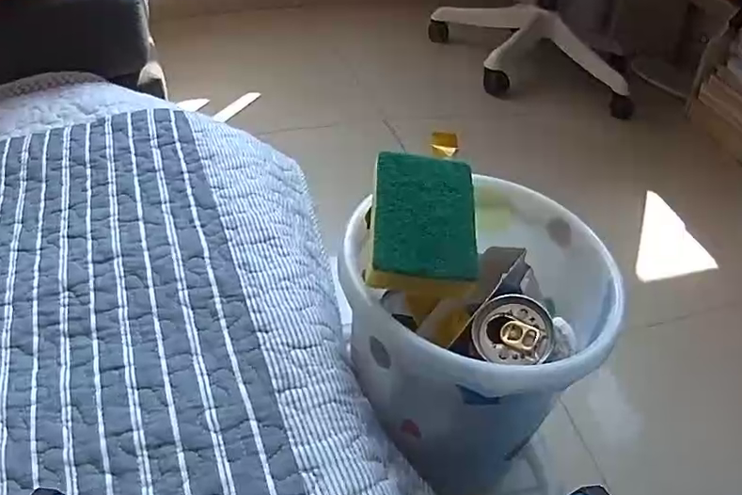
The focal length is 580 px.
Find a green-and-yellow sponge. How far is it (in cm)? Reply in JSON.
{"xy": [423, 249], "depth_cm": 31.4}
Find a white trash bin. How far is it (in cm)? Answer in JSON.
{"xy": [460, 415], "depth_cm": 34.2}
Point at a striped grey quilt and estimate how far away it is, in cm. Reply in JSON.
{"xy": [73, 288], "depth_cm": 38.5}
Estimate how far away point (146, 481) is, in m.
0.292
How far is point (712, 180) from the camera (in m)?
1.031
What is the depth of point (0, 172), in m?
0.473
